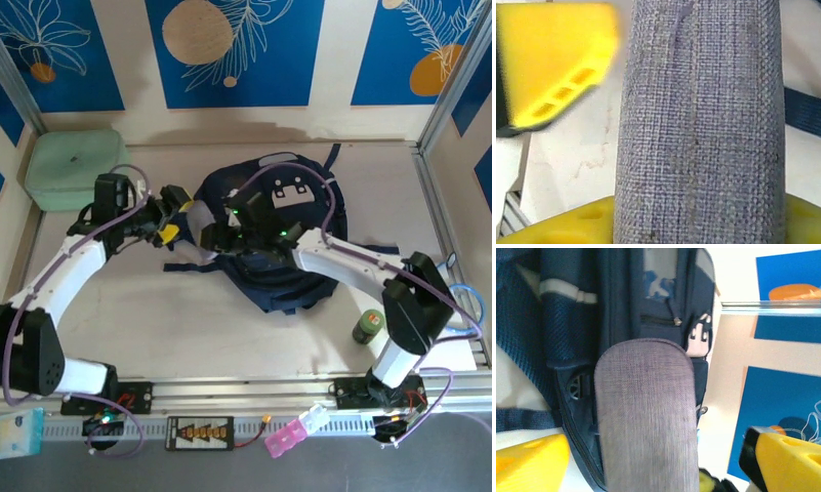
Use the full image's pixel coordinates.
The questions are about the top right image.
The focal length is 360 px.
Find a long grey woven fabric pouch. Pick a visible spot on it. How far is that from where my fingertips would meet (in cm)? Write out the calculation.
Where the fingertips would meet: pixel (697, 216), depth ≈ 9.4 cm
Long grey woven fabric pouch: pixel (702, 50), depth ≈ 6.5 cm
Forward = object depth - fingertip depth = 6.5 - 9.4 = -2.9 cm
Right of the fingertips ≈ 0.0 cm
Down from the fingertips ≈ -4.1 cm
Straight-line distance = √(forward² + right² + down²) = √((-2.9)² + 0.0² + (-4.1)²) = 5.0 cm
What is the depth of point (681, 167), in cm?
6.1
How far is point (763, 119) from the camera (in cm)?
6.2
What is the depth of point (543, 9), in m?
0.154
